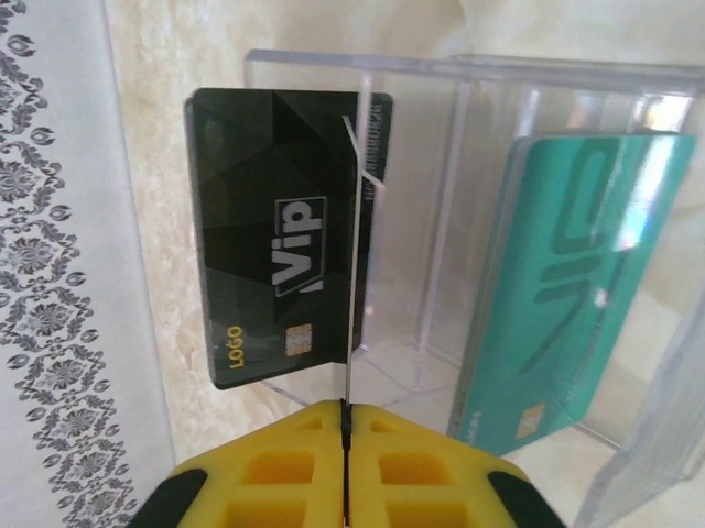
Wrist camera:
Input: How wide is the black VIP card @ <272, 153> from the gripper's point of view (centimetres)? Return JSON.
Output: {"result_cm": 4.4}
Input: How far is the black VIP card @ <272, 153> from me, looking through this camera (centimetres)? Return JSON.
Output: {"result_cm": 10.9}
